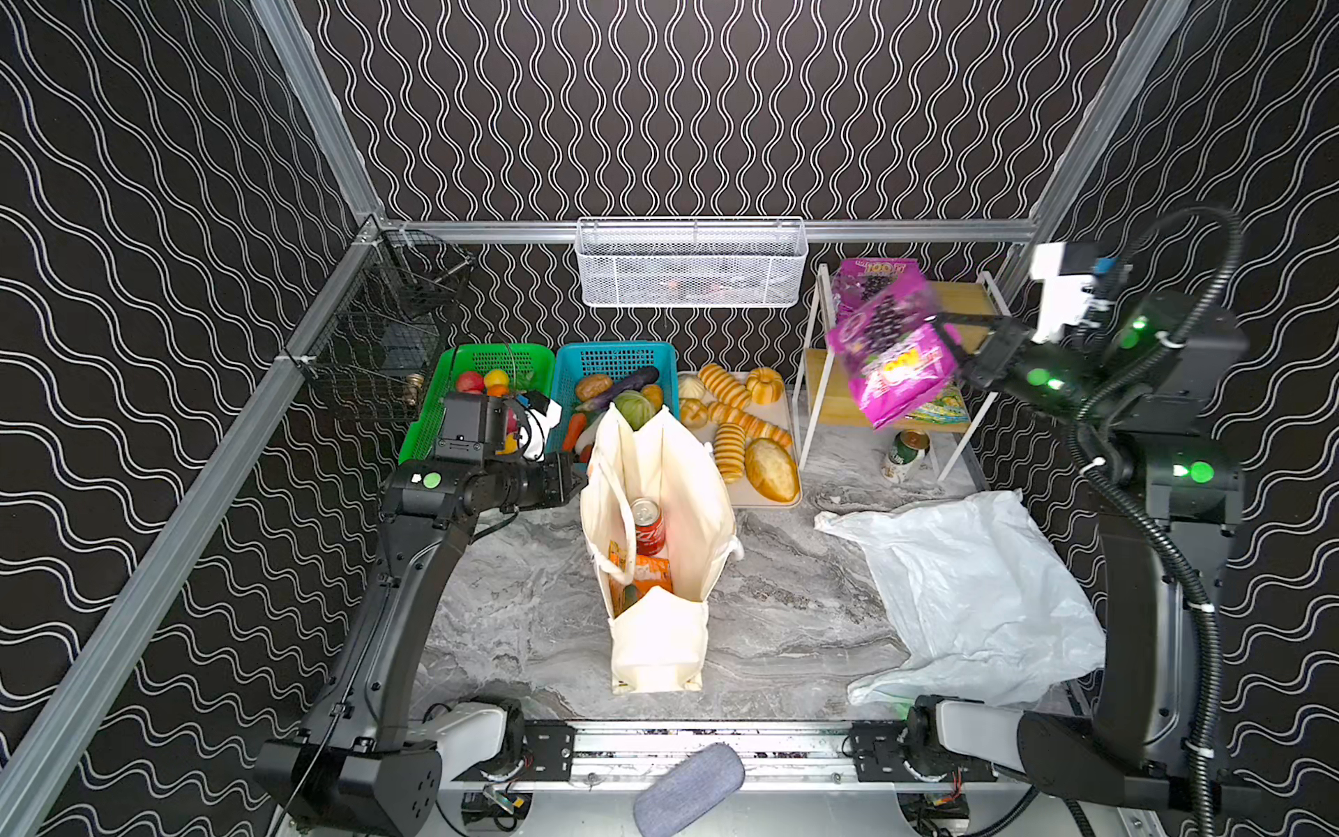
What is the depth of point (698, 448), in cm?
76.9
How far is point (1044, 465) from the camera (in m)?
0.94
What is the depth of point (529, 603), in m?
0.91
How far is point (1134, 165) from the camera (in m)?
0.77
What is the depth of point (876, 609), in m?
0.90
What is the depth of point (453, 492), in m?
0.47
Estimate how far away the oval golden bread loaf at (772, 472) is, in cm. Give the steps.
True size: about 14.1 cm
Opposite edges: (756, 440), (788, 503)
Size in pixels = sqrt((788 - 756)^2 + (503 - 440)^2) = 71 px
Focal length: about 520 px
Depth = focal length * true size / size in pixels = 520 * 14.1 / 71 = 103.3 cm
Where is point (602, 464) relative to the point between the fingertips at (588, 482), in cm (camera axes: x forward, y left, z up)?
2.3, -1.6, 2.3
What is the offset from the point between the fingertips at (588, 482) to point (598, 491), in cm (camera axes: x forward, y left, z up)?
3.5, -0.9, -1.6
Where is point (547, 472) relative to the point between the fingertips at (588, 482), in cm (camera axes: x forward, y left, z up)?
-9.5, 3.4, 1.9
